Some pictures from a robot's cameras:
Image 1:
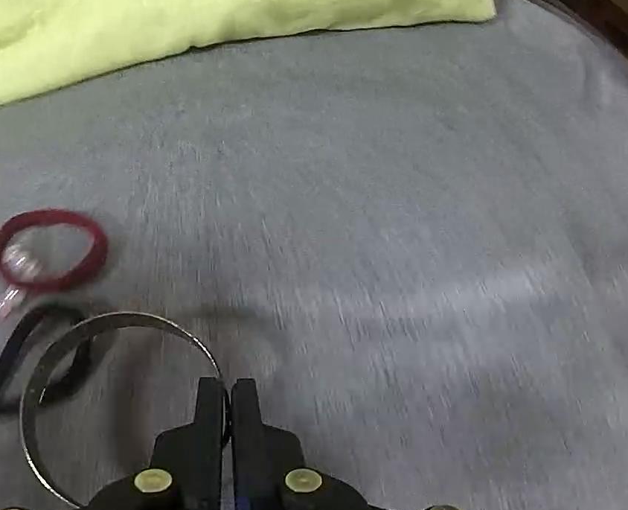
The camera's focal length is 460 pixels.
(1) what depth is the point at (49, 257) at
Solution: 17.5 cm.
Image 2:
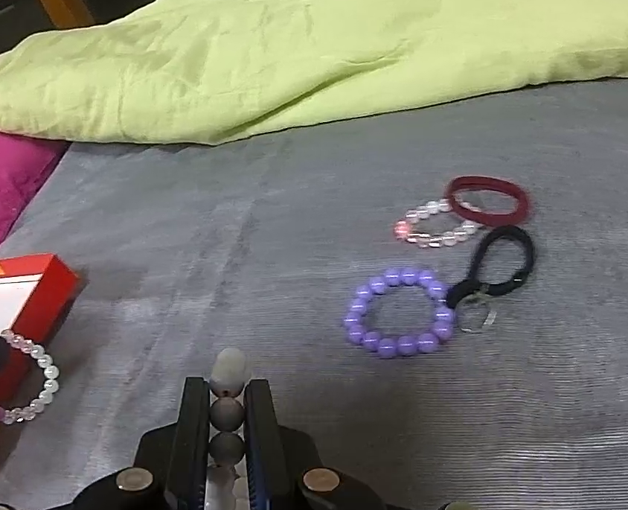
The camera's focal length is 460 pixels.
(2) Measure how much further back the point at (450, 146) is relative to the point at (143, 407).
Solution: 9.1 cm.
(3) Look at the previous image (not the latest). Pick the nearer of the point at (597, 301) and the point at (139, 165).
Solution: The point at (597, 301).
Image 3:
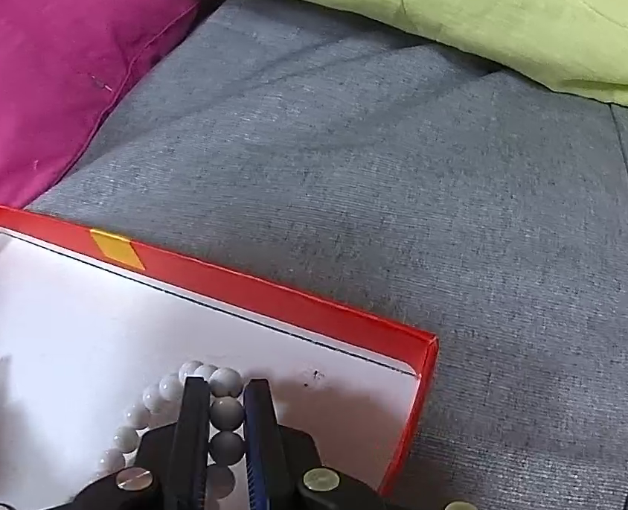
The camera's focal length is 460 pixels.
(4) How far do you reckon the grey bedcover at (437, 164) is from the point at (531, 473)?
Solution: 14.0 cm.
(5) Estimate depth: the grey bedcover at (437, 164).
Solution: 21.0 cm.
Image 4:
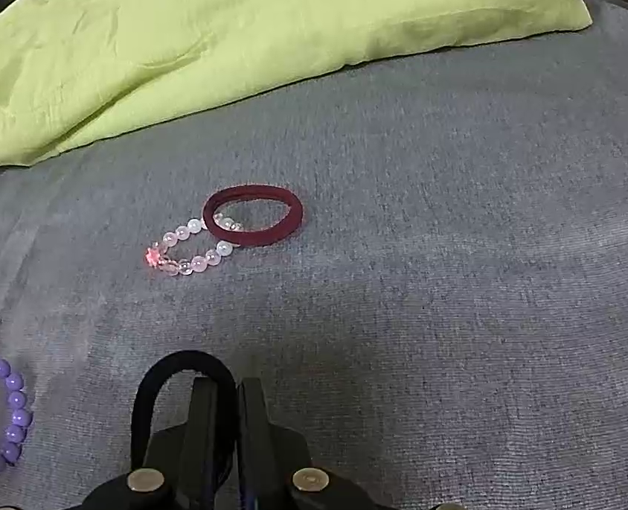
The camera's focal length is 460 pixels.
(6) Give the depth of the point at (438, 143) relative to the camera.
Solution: 25.3 cm.
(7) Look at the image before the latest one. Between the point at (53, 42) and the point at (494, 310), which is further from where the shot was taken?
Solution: The point at (53, 42).
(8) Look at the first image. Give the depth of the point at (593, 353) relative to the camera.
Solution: 16.2 cm.
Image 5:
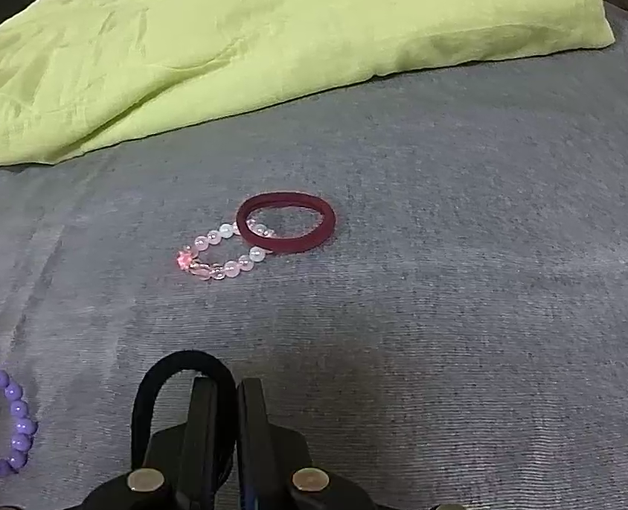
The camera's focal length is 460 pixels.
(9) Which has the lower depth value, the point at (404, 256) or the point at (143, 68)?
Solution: The point at (404, 256).
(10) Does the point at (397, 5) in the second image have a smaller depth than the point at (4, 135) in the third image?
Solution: No.
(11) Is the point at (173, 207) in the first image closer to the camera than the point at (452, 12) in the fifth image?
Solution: Yes.
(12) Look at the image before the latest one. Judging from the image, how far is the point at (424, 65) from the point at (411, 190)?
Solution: 14.1 cm.
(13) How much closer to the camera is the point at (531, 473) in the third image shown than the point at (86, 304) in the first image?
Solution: 3.5 cm.
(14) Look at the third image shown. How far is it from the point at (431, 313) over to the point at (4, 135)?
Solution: 27.1 cm.
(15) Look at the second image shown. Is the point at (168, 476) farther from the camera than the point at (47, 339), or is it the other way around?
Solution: The point at (47, 339).
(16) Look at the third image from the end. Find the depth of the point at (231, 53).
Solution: 29.8 cm.
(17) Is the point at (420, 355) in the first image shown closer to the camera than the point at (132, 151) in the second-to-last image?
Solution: Yes.
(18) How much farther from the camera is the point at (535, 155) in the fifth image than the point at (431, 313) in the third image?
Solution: 7.9 cm.
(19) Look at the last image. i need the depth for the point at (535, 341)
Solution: 16.9 cm.
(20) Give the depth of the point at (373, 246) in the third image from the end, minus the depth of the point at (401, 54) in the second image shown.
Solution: -19.8 cm.
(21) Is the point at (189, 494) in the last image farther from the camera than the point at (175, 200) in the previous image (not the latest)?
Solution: No.
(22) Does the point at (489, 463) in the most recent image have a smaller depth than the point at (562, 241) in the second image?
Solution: Yes.
